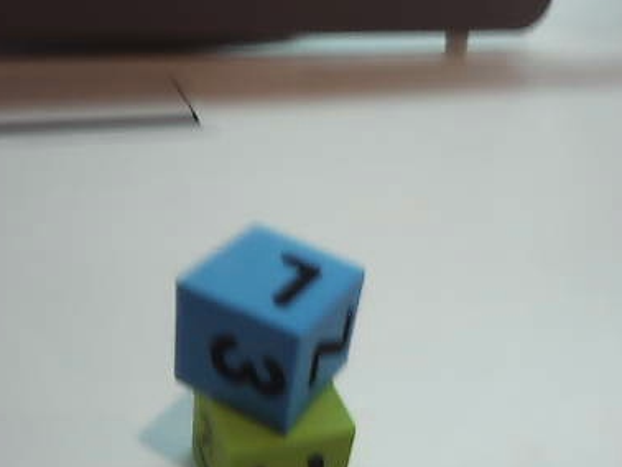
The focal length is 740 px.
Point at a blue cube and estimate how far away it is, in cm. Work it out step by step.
Pixel: (265, 309)
Edge pixels: (226, 404), (296, 240)
Apparent size = sqrt((296 - 226)**2 + (404 - 240)**2) = 178 px
Real size ~ 6.6 cm
Depth = focal length * real size / apparent size = 740 * 6.6 / 178 = 27.4 cm
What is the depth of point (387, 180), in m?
0.551
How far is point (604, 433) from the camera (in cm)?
36.9
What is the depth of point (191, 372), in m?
0.278
